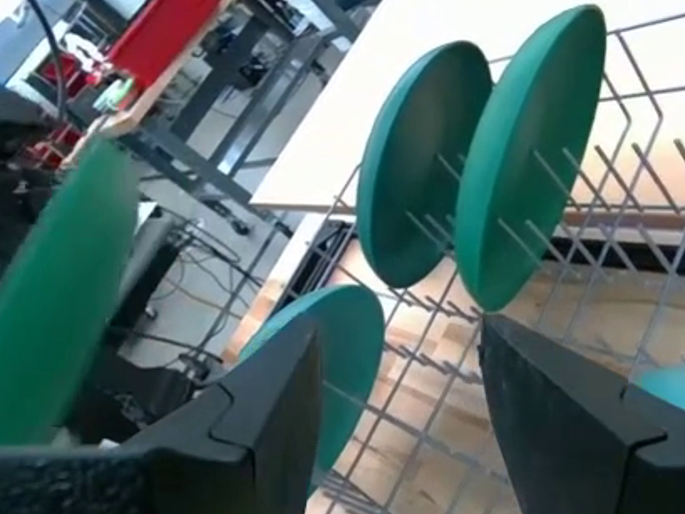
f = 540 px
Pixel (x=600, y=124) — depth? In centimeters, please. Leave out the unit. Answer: 62.6
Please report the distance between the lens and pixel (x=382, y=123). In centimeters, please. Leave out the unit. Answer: 45.6
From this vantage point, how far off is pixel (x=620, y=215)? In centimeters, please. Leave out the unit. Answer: 51.0
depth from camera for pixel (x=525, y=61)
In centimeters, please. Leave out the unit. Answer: 35.9
